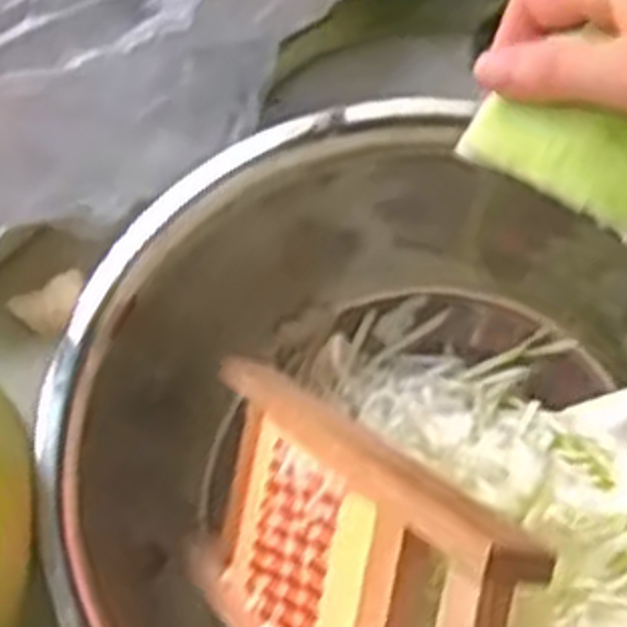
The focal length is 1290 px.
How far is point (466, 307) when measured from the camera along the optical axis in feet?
2.058

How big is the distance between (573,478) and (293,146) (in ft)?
0.589

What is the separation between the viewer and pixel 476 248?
24.49 inches

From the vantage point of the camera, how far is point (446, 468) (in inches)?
20.96

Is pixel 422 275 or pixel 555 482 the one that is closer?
pixel 555 482

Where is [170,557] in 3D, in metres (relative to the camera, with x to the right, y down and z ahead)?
(-0.065, 0.110, 0.586)

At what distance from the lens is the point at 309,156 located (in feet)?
1.769

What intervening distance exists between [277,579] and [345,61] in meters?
0.323

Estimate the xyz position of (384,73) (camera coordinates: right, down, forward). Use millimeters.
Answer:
(38, -126, 690)

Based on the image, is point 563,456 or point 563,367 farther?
point 563,367

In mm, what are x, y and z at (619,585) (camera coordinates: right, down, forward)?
(128, 114, 529)

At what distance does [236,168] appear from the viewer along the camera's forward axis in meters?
0.545

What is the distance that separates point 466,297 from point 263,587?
0.211m

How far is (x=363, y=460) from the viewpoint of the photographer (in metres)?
0.401

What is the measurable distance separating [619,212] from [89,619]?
0.808ft

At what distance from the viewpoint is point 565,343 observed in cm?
61.7

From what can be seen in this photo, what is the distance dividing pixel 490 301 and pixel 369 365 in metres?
0.067

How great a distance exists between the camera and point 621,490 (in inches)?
21.13

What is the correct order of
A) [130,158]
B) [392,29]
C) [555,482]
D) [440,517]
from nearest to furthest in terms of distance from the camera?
[440,517] < [555,482] < [130,158] < [392,29]

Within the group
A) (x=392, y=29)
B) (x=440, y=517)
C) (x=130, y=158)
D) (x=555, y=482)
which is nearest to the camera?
(x=440, y=517)

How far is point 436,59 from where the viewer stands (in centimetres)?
68.9

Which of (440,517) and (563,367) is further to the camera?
(563,367)

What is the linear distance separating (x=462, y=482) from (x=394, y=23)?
0.273 meters
